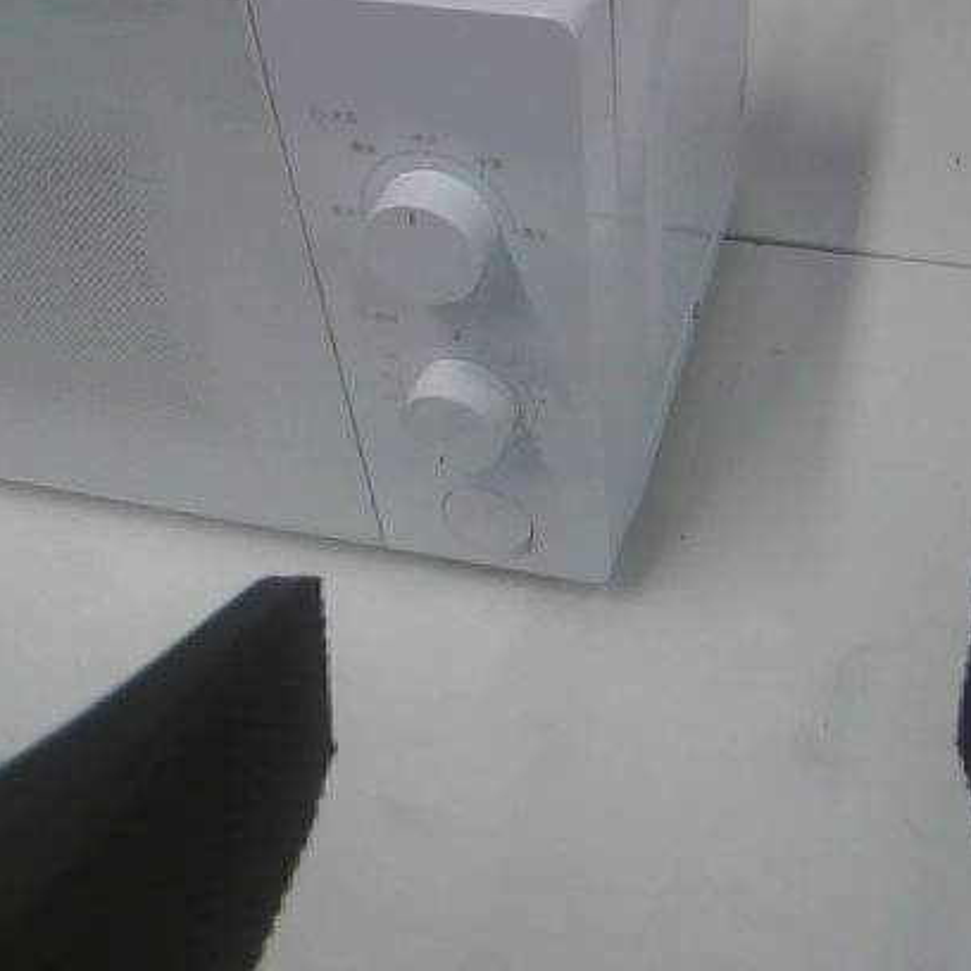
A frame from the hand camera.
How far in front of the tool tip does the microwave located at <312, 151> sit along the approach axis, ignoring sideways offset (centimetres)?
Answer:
24.9 centimetres
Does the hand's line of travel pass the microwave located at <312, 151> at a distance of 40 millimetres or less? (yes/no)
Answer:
no
